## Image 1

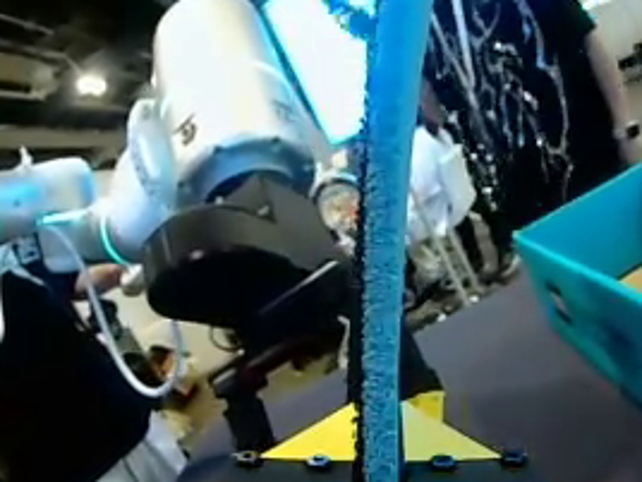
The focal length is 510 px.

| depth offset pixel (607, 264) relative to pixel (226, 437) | -9.7 in |
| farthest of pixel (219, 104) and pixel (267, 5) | Pixel (267, 5) |
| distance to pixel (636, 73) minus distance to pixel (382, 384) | 222.0 in |
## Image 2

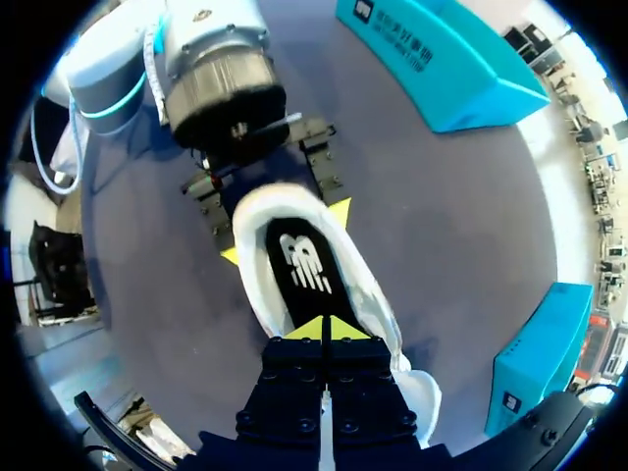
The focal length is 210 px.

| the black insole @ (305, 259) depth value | 6.7 in |
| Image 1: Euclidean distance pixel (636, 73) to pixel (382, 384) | 294.1 in |
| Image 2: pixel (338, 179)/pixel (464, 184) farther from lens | Pixel (464, 184) |
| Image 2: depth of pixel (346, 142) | 8.9 in |
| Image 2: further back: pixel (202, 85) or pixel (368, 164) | Pixel (368, 164) |
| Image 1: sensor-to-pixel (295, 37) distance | 70.5 in |
